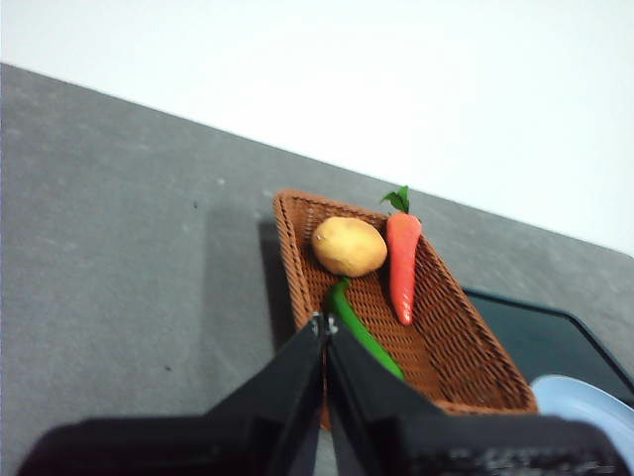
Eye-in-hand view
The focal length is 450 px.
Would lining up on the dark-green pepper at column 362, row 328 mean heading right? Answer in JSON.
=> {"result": true}
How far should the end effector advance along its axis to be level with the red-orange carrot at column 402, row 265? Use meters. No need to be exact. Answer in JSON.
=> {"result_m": 0.32}
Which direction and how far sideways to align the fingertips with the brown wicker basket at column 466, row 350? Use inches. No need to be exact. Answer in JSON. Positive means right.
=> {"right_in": 5}
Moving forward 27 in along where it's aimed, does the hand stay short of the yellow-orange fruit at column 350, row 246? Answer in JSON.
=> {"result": false}
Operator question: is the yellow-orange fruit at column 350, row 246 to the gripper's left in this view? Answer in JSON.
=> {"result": false}
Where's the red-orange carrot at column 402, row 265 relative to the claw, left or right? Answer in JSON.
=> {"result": "right"}
